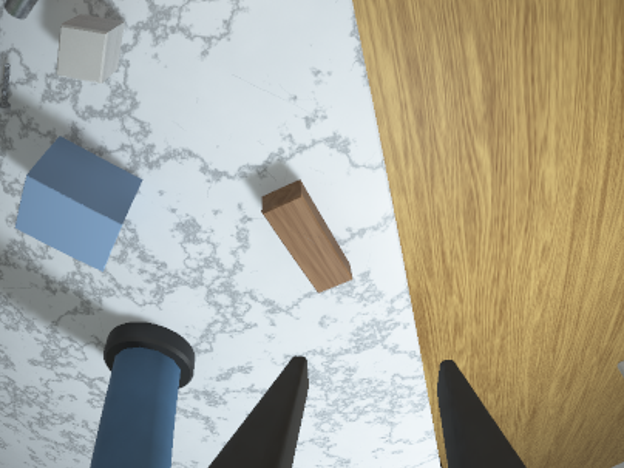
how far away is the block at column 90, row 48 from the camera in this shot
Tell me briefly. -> It's 0.205 meters away.
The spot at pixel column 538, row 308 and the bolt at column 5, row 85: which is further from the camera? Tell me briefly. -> The spot at pixel column 538, row 308, it's more distant.
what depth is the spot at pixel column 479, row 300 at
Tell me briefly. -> I'd estimate 1.327 meters.
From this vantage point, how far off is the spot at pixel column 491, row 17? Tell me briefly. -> It's roughly 0.789 meters from the lens.
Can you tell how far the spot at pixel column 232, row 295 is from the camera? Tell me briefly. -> 0.364 meters or so.
